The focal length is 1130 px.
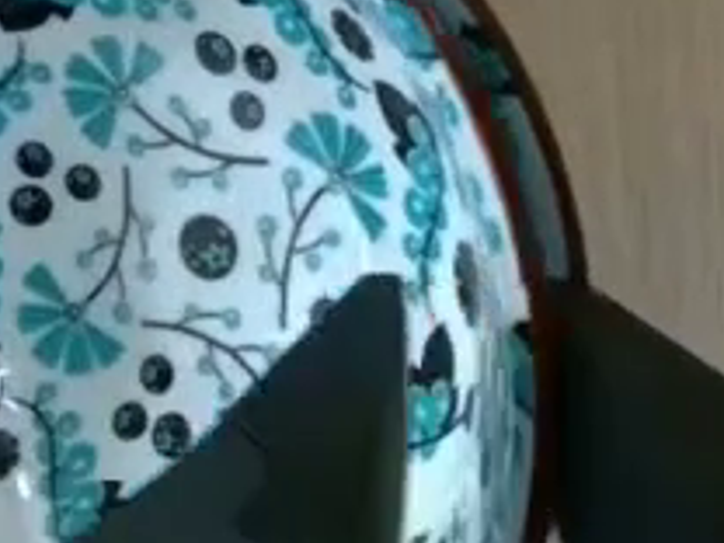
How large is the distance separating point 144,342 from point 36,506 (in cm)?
2.6

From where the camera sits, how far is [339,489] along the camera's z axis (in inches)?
2.63

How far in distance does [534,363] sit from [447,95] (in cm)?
2.5

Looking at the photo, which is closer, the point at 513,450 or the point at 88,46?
the point at 513,450

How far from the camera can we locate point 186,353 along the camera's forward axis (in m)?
0.15

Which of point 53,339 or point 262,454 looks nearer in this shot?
point 262,454

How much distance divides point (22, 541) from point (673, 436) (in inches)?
4.19

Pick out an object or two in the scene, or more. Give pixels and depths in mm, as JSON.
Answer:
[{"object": "white teal-floral mini bowl", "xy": [19, 217], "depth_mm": 151}]

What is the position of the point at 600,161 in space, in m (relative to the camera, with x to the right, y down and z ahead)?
(0.034, -0.016, 0.157)

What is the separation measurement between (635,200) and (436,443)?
5.4cm

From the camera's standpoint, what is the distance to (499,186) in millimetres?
96

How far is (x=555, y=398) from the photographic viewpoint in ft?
0.31

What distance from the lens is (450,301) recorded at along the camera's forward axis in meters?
0.12

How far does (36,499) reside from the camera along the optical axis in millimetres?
156

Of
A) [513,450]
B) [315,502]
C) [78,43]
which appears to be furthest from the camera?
[78,43]

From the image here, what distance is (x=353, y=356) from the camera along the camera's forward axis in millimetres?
86

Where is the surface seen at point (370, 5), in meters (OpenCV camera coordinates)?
(0.001, -0.026, 0.109)

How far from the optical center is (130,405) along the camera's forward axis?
0.16 meters
